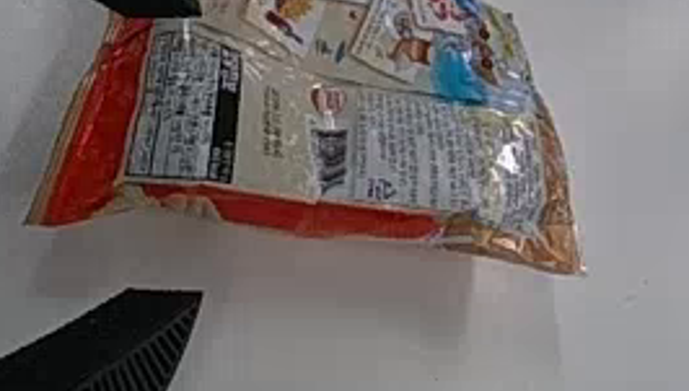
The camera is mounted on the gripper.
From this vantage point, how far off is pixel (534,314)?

28.0 centimeters

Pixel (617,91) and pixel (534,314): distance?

22.1 centimeters

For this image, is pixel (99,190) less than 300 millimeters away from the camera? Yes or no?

Yes

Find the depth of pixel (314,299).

23.6 centimeters

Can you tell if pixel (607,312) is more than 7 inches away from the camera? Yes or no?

Yes

